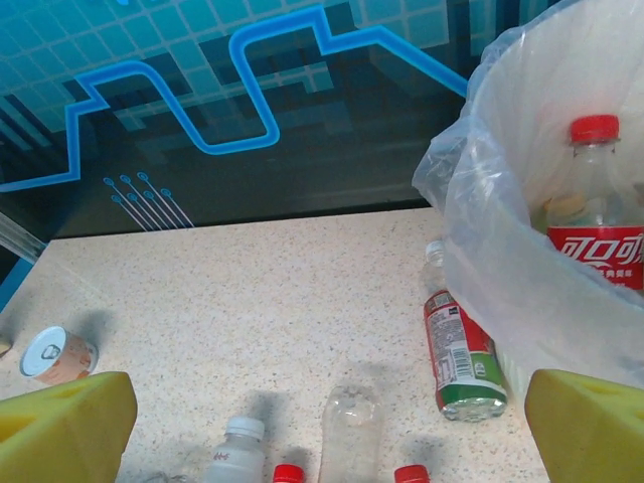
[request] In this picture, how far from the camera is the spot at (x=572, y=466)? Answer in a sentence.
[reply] Looking through the camera, the spot at (x=572, y=466) is about 78 mm away.
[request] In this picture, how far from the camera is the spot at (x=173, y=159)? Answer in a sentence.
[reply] Looking through the camera, the spot at (x=173, y=159) is about 586 mm away.
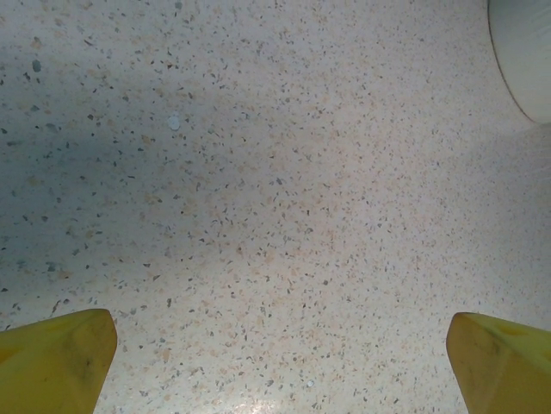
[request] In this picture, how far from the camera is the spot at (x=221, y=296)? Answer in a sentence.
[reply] Looking through the camera, the spot at (x=221, y=296) is about 182 mm away.
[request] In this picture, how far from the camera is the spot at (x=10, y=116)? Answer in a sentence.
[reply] Looking through the camera, the spot at (x=10, y=116) is about 141 mm away.
